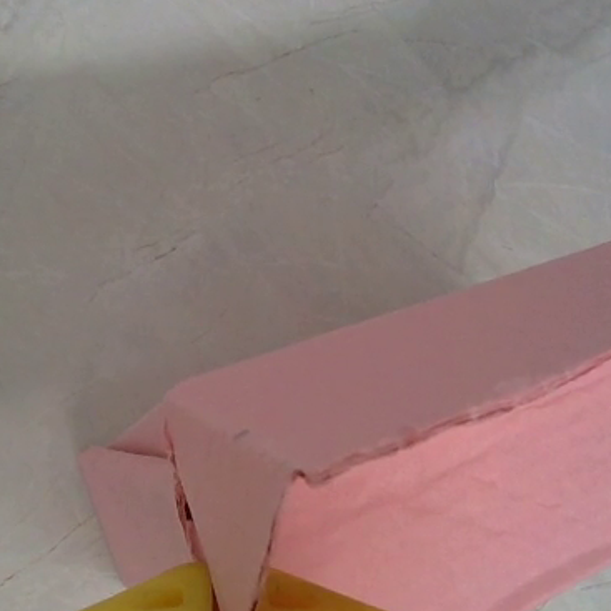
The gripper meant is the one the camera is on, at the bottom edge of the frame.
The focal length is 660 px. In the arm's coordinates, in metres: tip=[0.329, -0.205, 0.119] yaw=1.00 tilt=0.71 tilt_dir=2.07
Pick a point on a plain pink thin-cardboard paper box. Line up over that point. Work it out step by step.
Plain pink thin-cardboard paper box: at (342, 437)
Where the gripper would land: (98, 536)
Gap right in the image ≈ 0.008 m
Gap up in the image ≈ 0.023 m
Image right, in the arm's axes = (cos(yaw), sin(yaw)) = (cos(1.00), sin(1.00)) = (0.540, 0.841)
Image up, in the arm's axes = (-sin(yaw), cos(yaw)) = (-0.841, 0.540)
Move = gap right × image right + gap up × image up = 0.008 × (0.540, 0.841) + 0.023 × (-0.841, 0.540) = (-0.015, 0.019) m
Target = tip + move = (0.329, -0.205) + (-0.015, 0.019) = (0.314, -0.186) m
Distance to move = √((-0.015)² + 0.019²) = 0.024 m
Already lined up (within 0.02 m)? 0.024 ≥ 0.02, so no
